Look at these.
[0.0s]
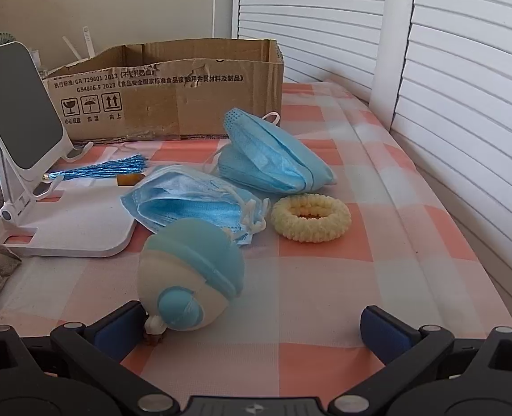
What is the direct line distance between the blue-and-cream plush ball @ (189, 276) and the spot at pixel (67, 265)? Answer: roughly 0.100 metres
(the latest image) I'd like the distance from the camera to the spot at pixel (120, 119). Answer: roughly 0.304 metres
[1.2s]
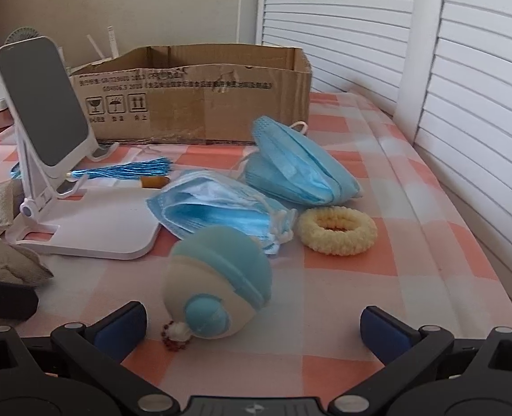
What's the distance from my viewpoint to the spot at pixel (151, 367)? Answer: roughly 0.126 metres
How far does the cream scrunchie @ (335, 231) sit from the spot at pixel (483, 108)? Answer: roughly 0.259 metres
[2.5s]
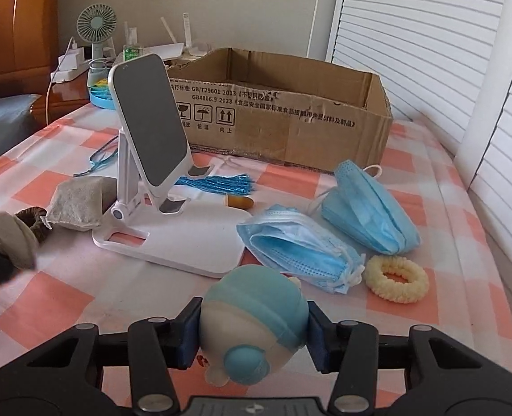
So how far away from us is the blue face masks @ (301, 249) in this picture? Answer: roughly 0.216 metres
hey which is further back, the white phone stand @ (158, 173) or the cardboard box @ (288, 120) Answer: the cardboard box
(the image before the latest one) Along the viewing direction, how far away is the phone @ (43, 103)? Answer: roughly 0.159 metres
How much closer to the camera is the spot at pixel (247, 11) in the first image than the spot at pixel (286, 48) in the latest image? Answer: 0.163 metres
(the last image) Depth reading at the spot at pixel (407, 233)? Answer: roughly 0.231 metres
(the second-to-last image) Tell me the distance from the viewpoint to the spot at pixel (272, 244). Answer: roughly 0.184 metres
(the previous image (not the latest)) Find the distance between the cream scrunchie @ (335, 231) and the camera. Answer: roughly 0.186 metres
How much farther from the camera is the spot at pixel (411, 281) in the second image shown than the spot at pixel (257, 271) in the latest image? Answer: 0.047 metres
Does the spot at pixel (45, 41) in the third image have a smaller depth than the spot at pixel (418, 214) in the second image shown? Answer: no
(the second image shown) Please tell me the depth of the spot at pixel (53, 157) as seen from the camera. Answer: roughly 0.165 metres
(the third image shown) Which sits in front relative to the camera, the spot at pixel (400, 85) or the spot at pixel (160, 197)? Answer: the spot at pixel (160, 197)
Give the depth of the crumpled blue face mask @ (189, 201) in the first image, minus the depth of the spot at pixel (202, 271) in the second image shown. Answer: 0.062 metres
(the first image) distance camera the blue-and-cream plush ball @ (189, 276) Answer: roughly 0.124 metres
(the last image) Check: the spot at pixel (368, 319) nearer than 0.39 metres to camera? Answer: yes
